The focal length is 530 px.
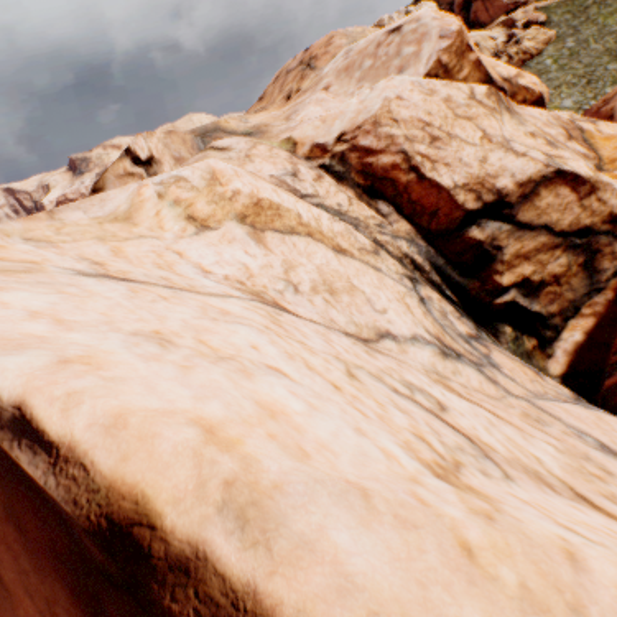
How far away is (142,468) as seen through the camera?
2521mm

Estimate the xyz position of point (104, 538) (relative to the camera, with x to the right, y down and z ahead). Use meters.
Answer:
(-0.94, 1.04, 2.40)

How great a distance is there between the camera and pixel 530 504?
4754 millimetres

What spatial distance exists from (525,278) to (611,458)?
704 cm

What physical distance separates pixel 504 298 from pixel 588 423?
5394 mm

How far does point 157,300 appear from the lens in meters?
5.24

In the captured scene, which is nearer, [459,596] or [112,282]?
[459,596]

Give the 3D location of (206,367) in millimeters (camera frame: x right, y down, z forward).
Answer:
(-732, 403, 3685)

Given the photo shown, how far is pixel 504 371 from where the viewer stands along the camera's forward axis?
11714 mm

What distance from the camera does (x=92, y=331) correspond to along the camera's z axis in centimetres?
368

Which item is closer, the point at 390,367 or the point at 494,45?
the point at 390,367

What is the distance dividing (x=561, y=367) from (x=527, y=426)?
7.38 meters

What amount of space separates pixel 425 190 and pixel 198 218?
24.3ft

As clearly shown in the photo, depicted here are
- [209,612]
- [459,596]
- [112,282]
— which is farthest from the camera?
[112,282]

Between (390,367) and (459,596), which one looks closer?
(459,596)

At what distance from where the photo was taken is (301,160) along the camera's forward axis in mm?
15023

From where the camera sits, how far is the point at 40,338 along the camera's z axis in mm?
3320

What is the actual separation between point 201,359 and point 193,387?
59 cm

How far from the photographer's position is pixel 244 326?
5.25 meters

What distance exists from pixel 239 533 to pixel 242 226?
7.74 meters

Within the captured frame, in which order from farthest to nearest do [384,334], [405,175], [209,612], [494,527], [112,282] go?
[405,175]
[384,334]
[112,282]
[494,527]
[209,612]

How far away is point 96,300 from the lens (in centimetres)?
453

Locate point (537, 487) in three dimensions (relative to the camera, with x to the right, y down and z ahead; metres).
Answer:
(2.12, 1.67, 5.68)
